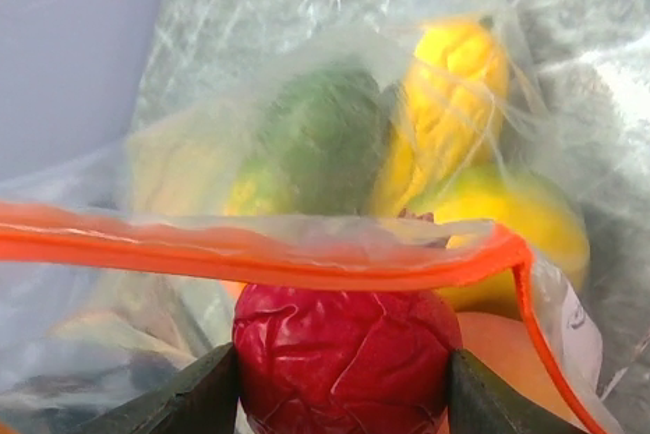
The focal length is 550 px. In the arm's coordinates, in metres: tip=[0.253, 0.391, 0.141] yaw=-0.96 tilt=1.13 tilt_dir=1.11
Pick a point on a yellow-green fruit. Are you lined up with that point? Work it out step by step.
Yellow-green fruit: pixel (525, 201)
Spot straight below the gripper: (341, 361)
Offset right in the image ≈ 0.015 m
Offset up in the image ≈ 0.052 m
Image right, in the arm's axes = (cos(yaw), sin(yaw)) = (cos(-0.96), sin(-0.96)) = (0.574, -0.819)
Image up, in the arm's axes = (-sin(yaw), cos(yaw)) = (0.819, 0.574)
Move = offset right · image right + offset up · image up = 0.015 · (0.574, -0.819) + 0.052 · (0.819, 0.574) = (0.051, 0.018) m
Goal = tip + move = (0.253, 0.391) + (0.051, 0.018) = (0.304, 0.409) m
Length of the move = √(0.051² + 0.018²) = 0.054 m
Lined up (within 0.02 m)? 0.054 ≥ 0.02, so no
